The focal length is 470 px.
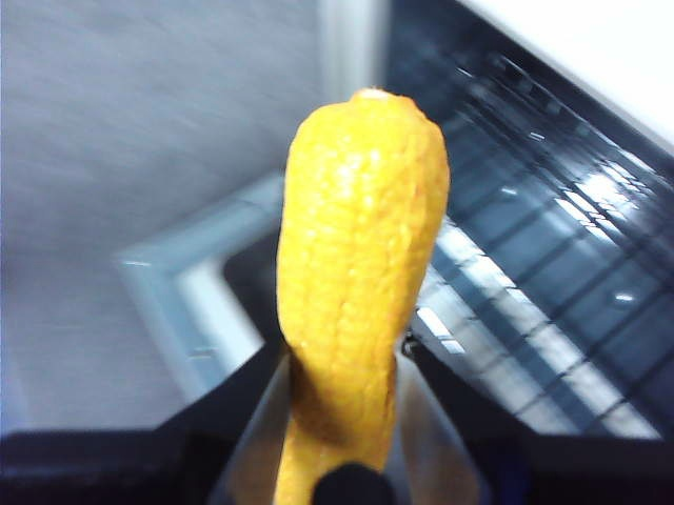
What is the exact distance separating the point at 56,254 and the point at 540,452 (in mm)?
367

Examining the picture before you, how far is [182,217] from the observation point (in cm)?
35.6

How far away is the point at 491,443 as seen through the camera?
0.072m

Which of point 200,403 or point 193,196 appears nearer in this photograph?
point 200,403

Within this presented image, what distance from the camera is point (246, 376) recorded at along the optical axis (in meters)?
0.101

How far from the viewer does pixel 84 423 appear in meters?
0.286

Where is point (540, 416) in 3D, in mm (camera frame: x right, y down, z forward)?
(115, 97, 281)

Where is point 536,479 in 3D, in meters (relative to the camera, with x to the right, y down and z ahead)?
(0.023, 0.028, 0.057)

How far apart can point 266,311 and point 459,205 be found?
152mm

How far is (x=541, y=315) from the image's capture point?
0.296 metres

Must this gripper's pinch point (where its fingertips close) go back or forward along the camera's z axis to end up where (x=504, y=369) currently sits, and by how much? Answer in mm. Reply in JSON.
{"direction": "forward", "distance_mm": 161}

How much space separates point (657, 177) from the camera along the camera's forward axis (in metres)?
0.298

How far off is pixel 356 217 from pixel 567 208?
0.276 metres

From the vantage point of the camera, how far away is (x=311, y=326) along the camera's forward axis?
10.9 cm

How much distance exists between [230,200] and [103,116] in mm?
146

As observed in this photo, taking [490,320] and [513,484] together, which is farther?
[490,320]

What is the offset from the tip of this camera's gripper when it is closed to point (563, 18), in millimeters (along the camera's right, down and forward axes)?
(69, -99, 16)

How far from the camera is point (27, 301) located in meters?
0.325

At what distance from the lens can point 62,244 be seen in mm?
346

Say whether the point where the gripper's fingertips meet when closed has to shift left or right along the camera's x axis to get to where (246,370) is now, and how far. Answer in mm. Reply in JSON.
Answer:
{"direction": "left", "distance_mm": 21}

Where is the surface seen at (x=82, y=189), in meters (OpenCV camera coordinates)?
(-0.203, -0.047, 0.369)

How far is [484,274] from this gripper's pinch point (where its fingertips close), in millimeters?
200

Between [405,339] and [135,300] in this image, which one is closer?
[405,339]

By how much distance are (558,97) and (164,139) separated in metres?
0.299

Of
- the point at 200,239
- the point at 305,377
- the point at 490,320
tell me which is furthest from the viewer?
the point at 200,239

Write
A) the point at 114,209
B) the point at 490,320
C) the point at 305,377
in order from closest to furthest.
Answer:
the point at 305,377, the point at 490,320, the point at 114,209

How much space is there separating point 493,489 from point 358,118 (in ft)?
0.235
